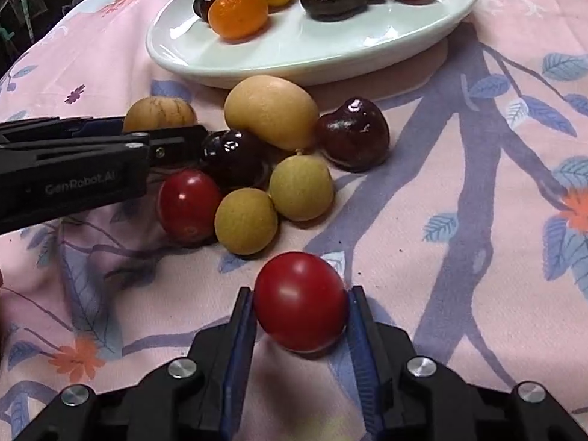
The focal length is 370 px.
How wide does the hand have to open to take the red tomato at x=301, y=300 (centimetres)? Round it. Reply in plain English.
Best guess: 3 cm.
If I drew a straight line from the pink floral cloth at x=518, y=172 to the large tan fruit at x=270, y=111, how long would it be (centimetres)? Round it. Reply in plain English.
My estimate is 11 cm.
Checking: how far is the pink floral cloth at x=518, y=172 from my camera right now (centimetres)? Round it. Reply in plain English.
14 cm, roughly.
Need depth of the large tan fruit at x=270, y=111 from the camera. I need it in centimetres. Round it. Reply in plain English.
16 cm or so.
